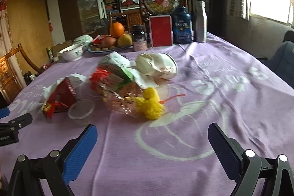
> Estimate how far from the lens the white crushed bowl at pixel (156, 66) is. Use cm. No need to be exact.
30 cm
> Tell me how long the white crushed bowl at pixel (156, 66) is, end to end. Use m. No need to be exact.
0.10 m
